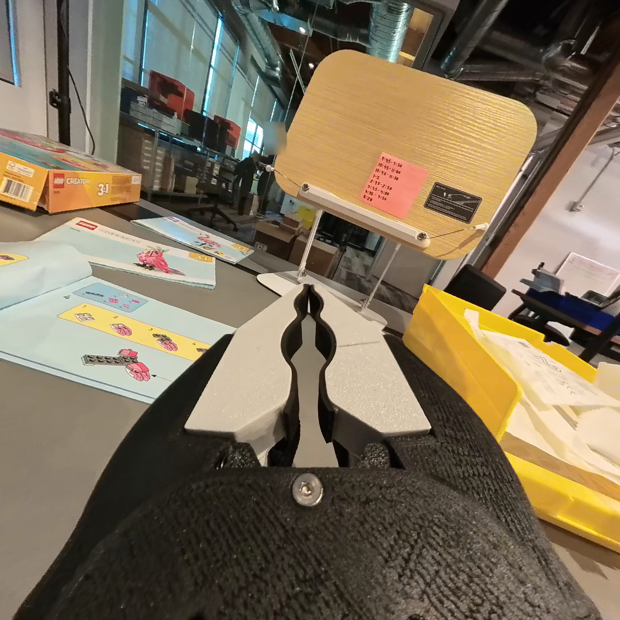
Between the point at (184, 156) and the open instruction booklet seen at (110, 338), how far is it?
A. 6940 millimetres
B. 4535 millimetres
B.
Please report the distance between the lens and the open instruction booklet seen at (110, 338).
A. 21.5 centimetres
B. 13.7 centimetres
A.
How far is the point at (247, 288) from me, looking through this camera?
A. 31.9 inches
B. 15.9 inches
B.
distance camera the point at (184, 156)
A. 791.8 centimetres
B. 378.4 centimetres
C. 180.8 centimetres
B.
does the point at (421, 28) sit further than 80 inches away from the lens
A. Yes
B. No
A.
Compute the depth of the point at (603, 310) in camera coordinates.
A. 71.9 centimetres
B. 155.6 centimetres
B.
